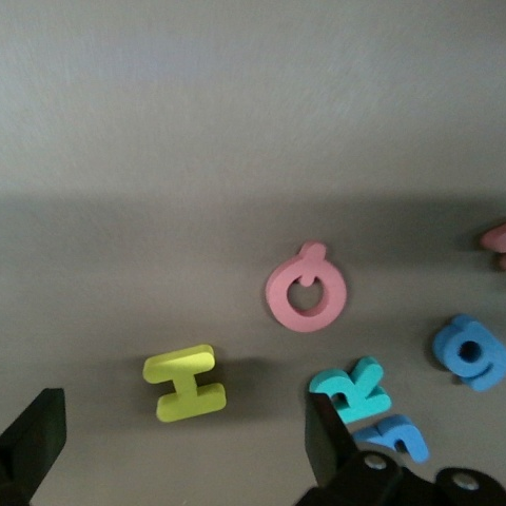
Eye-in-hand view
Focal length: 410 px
The camera is separated from the blue letter seen at 471,351 by 184 mm.
The lateral and vertical move bringing the gripper in line with the blue letter seen at 471,351 is 128 mm to the right and 18 mm up.
